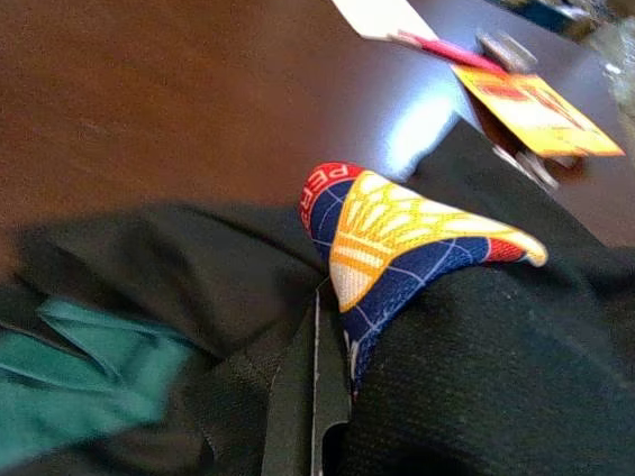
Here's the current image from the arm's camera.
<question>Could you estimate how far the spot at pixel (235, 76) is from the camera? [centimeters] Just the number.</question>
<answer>35.1</answer>
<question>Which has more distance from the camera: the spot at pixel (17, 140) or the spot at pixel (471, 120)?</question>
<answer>spot at pixel (471, 120)</answer>
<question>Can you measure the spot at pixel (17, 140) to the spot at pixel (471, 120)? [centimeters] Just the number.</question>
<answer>35.6</answer>
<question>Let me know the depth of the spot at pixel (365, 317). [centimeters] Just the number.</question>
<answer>7.6</answer>
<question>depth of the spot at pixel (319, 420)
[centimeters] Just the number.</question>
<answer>6.9</answer>
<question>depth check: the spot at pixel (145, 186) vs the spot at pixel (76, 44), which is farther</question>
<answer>spot at pixel (76, 44)</answer>
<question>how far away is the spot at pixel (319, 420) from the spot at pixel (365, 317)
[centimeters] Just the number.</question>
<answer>1.7</answer>
